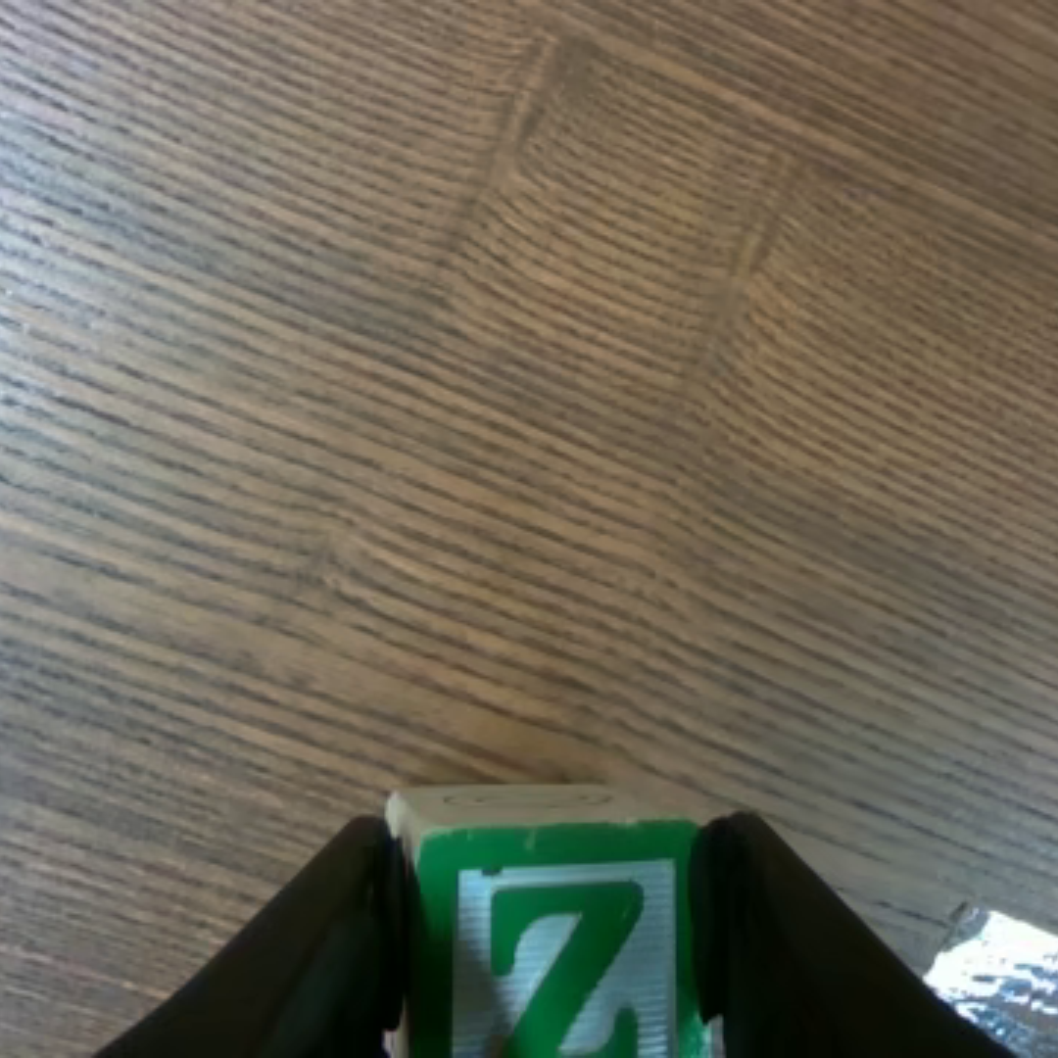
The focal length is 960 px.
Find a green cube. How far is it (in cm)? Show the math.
Position in the image: (551, 921)
Edge pixels: (415, 921), (689, 921)
Apparent span = 689 - 415 = 274 px
True span ~ 2.5 cm
Distance = focal length * true span / apparent span = 960 * 2.5 / 274 = 8.8 cm
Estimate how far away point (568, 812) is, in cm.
9.6
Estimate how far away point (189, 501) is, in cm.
12.0
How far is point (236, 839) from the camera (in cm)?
11.9
